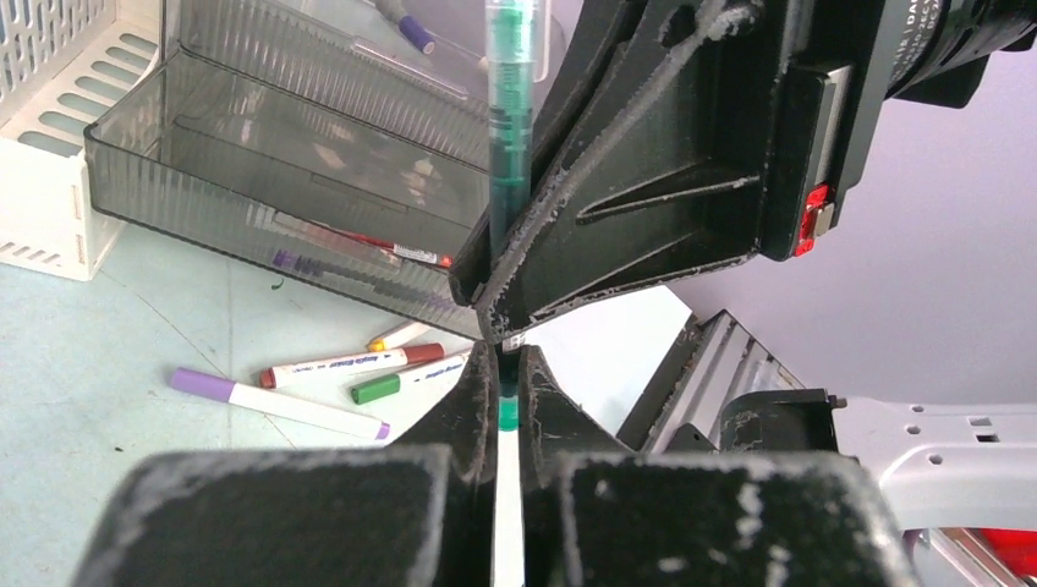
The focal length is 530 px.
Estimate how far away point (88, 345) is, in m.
0.28
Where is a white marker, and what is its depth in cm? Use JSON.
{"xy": [283, 376], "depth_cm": 31.0}
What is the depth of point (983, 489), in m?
0.26
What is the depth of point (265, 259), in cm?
29.4
